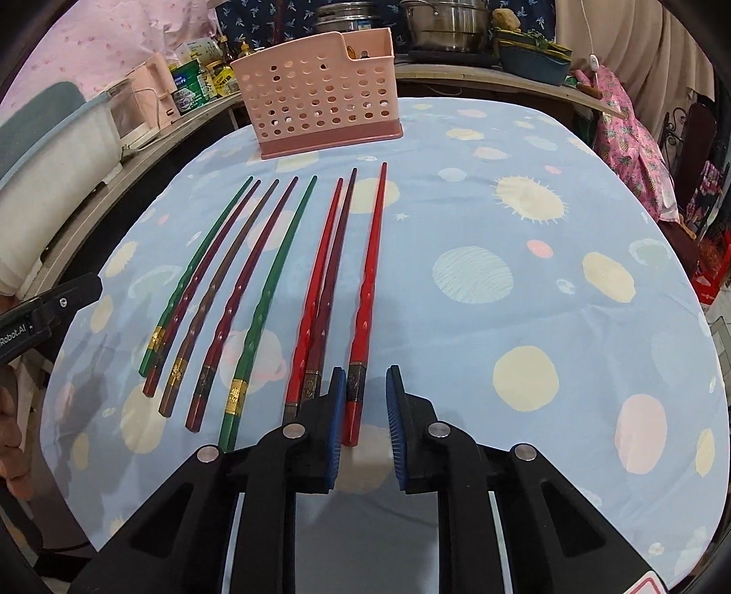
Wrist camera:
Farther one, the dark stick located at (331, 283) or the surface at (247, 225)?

surface at (247, 225)

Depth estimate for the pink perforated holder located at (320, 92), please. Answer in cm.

24.8

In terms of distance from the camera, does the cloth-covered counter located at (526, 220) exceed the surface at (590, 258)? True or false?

True

